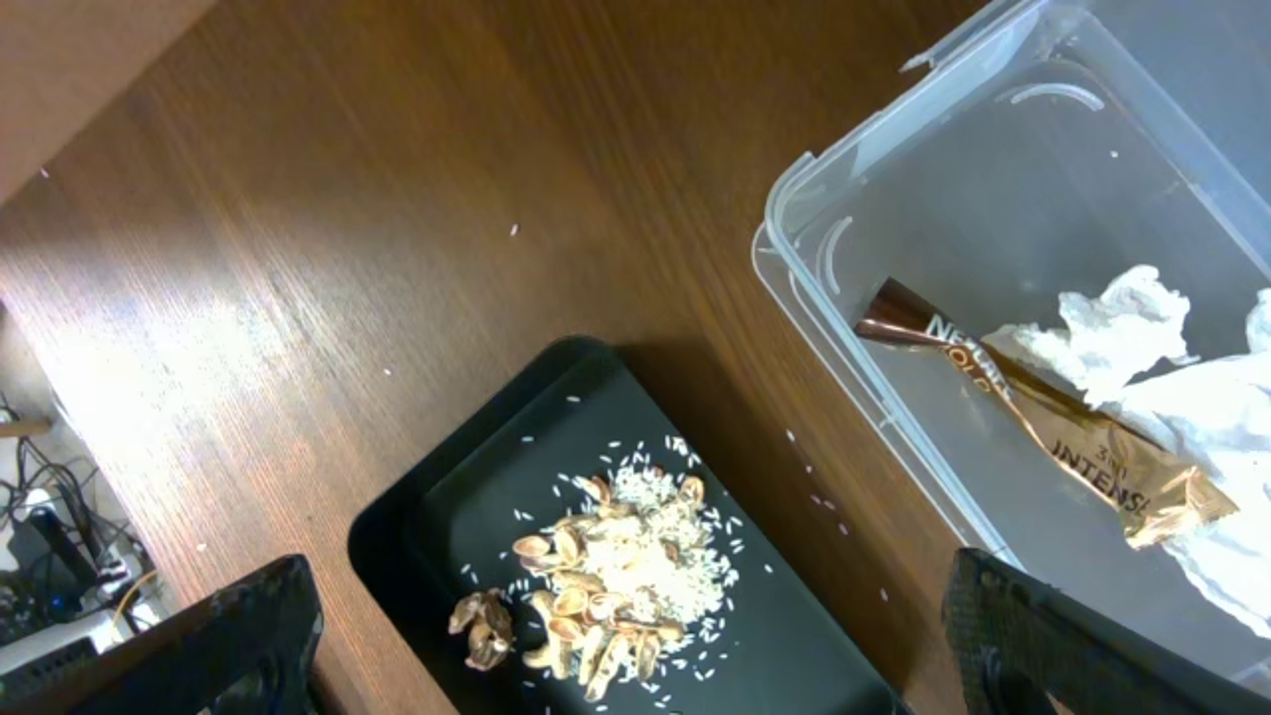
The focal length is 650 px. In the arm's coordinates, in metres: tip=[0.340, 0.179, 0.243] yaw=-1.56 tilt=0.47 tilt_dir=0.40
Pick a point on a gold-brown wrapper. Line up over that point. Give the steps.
Gold-brown wrapper: pixel (1158, 489)
Spot straight below the gripper: (724, 414)
Gap right in the picture ≈ 0.187 m
Gap up in the picture ≈ -0.023 m
Picture right, in the arm's axes = (cos(yaw), sin(yaw)) = (cos(-1.56), sin(-1.56)) = (0.011, -1.000)
Picture up, in the arm's axes = (-sin(yaw), cos(yaw)) = (1.000, 0.011)
Move = gap right * picture right + gap up * picture up = 0.187 * (0.011, -1.000) + (-0.023) * (1.000, 0.011) = (-0.021, -0.187) m
Target = tip + move = (0.340, 0.179) + (-0.021, -0.187) = (0.319, -0.008) m
Distance to move = sqrt((-0.021)^2 + (-0.187)^2) = 0.188 m
Lined up already (within 0.02 m)? 0.188 >= 0.02, so no
